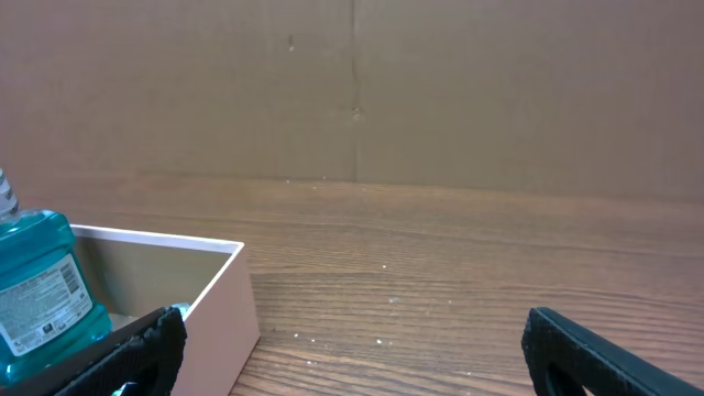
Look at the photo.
> Where does the bottle sit laterally compared with the fingertips (centimeters)?
left by 23.0 centimetres
> Suppose you drive the end effector forward by 30 centimetres. Would you still come up short of the bottle?
no
